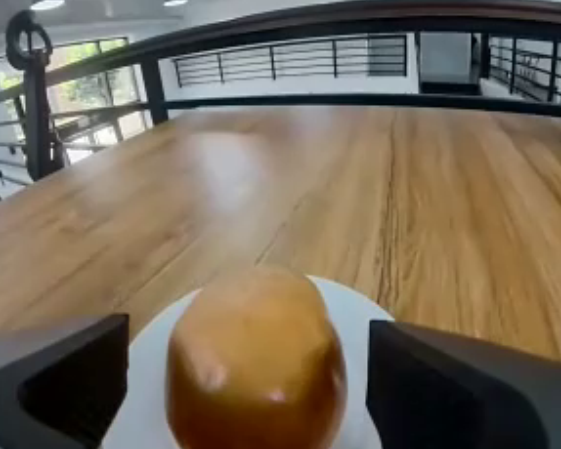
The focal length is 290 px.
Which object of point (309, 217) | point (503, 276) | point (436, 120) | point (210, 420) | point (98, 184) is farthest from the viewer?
point (436, 120)

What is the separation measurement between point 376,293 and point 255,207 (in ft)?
0.475

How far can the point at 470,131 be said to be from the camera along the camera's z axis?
16.40 inches

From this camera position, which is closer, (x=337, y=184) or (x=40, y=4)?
(x=337, y=184)

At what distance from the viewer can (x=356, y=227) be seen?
25.1 cm

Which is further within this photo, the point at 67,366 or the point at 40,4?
the point at 40,4

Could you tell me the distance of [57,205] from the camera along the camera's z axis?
0.323 m

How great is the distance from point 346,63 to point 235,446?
5547mm

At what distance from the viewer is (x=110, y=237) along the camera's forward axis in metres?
0.262

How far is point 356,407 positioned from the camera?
0.427 ft

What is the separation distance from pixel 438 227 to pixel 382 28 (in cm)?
51.6

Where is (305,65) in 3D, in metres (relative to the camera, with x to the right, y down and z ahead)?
(0.523, -2.909, 4.923)

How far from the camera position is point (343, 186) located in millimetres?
312

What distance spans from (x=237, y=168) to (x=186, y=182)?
68 mm

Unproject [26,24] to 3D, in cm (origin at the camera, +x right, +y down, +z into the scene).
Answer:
(-74.1, -56.9, 54.7)

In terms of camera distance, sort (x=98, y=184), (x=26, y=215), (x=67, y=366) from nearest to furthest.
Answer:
(x=67, y=366) < (x=26, y=215) < (x=98, y=184)

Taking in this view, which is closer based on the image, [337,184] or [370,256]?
[370,256]

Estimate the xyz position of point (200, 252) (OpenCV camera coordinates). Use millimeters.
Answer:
(-66, 24, 239)

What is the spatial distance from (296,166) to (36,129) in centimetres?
78.8

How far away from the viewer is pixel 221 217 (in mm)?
278

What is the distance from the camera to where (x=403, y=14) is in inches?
19.28

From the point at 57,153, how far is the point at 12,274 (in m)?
0.731

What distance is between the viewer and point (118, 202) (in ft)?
1.049
